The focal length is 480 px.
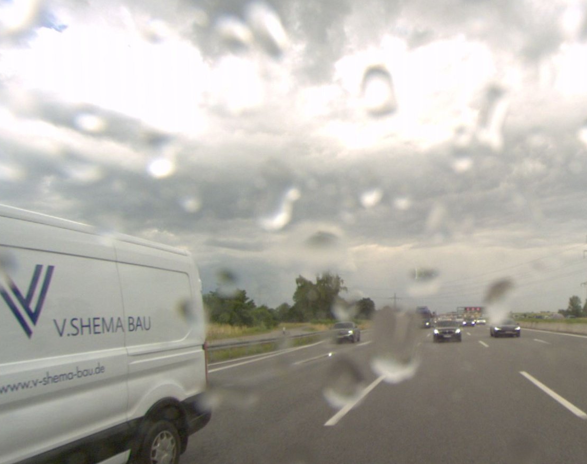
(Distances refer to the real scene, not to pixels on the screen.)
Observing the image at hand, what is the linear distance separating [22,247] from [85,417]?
4.25 ft

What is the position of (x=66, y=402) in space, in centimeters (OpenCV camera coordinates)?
(-154, 125, 394)

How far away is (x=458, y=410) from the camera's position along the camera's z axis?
25.0 ft

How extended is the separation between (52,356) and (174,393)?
1561 millimetres

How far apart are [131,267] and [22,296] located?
3.94 ft

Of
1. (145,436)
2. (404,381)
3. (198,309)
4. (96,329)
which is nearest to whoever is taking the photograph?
(96,329)

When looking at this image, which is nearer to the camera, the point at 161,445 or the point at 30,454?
the point at 30,454

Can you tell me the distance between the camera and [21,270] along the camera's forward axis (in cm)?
390

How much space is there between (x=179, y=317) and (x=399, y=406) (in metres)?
4.79

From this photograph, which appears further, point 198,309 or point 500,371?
point 500,371

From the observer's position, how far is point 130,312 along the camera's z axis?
480 cm

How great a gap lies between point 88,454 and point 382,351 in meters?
21.1

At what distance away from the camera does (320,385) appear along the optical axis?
40.2 feet

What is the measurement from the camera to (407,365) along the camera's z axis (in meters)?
15.8

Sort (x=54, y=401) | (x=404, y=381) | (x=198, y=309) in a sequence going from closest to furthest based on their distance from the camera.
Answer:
(x=54, y=401) → (x=198, y=309) → (x=404, y=381)

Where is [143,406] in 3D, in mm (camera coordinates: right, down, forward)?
(-1280, 1589, 4725)

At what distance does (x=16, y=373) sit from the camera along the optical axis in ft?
12.0

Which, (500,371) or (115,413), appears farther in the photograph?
(500,371)

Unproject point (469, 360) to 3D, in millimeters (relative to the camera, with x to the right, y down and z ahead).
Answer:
(6343, 4527, 16165)

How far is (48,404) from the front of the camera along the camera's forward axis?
3793 millimetres

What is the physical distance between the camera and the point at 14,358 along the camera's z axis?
12.0 feet

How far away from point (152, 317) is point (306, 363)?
47.8 feet

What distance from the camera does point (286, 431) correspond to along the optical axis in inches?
290
